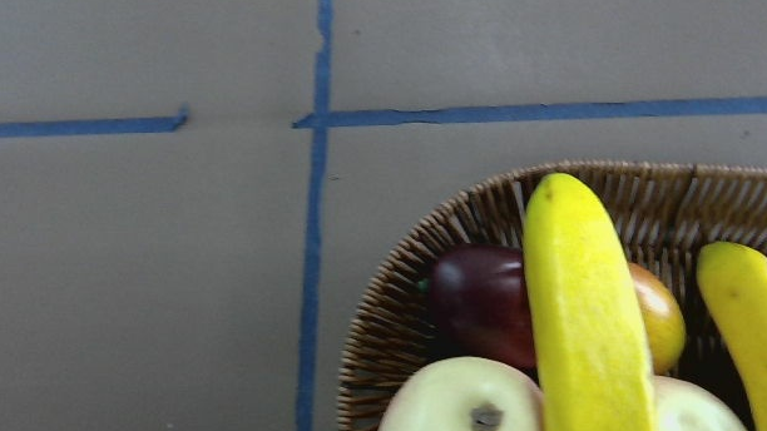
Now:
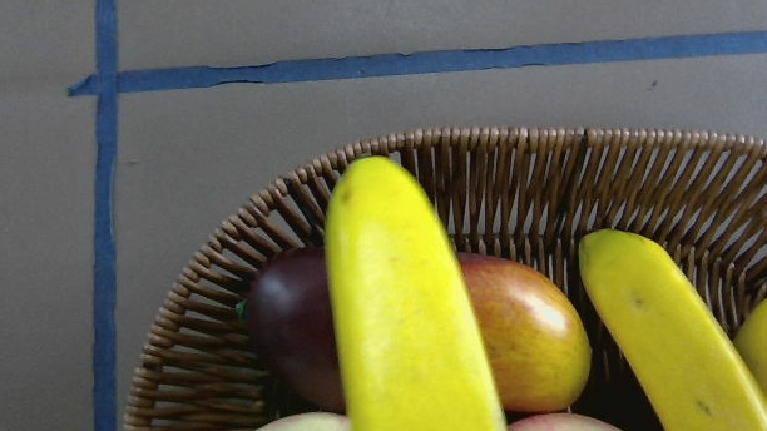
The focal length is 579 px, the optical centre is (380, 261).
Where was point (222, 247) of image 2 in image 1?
[418, 237]
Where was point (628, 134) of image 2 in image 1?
[727, 169]
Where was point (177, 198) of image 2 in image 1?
[368, 205]
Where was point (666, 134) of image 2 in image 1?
[756, 170]
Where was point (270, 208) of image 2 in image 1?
[453, 212]
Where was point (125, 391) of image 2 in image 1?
[324, 345]
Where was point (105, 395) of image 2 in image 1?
[309, 346]
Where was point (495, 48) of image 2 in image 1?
[617, 102]
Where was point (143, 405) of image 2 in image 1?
[356, 345]
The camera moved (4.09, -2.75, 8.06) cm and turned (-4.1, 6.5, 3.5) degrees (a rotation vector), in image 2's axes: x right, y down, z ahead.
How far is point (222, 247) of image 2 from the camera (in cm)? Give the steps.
Match in image 1: (418, 237)
Lens distortion: small
With the camera's turn undone = (418, 237) rotated by (4.1, -6.5, -3.5) degrees = (349, 195)
Parallax in x = 349 - 222 = 127 px
Pixels from centre = 349 - 380 = -31 px
Depth = (focal length * move right - pixels from centre * move ahead) / parallax = (579 * 4.09 - (-31) * 8.06) / 127 = (2368.11 - (-249.86)) / 127 = 2617.97 / 127 = 20.6 cm
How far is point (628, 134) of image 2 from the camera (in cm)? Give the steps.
Match in image 1: (727, 169)
Lens distortion: small
With the camera's turn undone = (727, 169) rotated by (4.1, -6.5, -3.5) degrees = (640, 114)
Parallax in y = 114 - 134 = -20 px
Pixels from centre = 114 - 261 = -147 px
Depth = (focal length * move down - pixels from centre * move ahead) / parallax = (579 * (-2.75) - (-147) * 8.06) / (-20) = (-1592.25 - (-1184.82)) / (-20) = -407.43 / (-20) = 20.4 cm
